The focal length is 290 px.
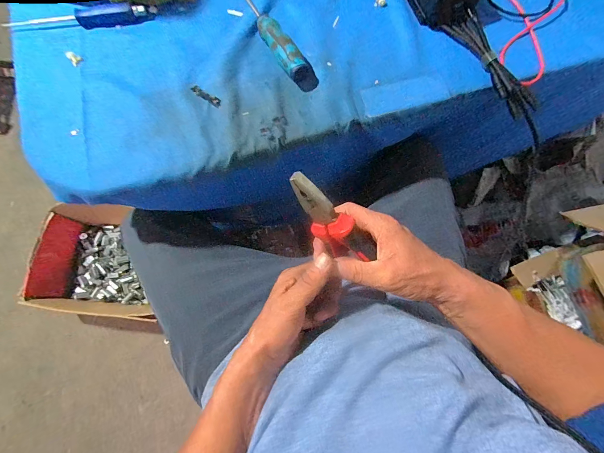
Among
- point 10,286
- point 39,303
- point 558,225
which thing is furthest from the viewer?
point 10,286

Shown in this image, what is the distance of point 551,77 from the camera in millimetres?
698

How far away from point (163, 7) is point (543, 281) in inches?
37.65

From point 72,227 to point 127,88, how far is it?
27.76 inches

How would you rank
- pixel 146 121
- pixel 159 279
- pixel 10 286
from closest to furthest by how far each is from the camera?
pixel 146 121
pixel 159 279
pixel 10 286

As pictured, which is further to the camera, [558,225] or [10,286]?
[10,286]

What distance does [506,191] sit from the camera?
2.913 ft

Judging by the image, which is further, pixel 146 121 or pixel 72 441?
pixel 72 441

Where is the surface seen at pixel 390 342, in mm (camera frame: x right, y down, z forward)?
(84, 110, 280)

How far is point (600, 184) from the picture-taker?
77.1 cm

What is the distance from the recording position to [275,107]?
37.6 centimetres

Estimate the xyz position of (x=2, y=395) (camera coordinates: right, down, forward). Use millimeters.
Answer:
(-906, 512, 869)

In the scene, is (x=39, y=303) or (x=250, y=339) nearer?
(x=250, y=339)

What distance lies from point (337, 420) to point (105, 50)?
52.2cm

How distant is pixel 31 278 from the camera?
30.34 inches

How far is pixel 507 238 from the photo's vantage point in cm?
90.8

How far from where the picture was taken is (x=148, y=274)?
0.436m

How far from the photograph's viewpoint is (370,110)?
38.2cm

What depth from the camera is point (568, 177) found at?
31.18 inches

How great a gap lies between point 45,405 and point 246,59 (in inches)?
44.90

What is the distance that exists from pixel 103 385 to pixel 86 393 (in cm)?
4.7

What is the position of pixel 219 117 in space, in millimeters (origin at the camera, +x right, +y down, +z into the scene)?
(-105, -138, 372)

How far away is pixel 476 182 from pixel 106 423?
1.319 m
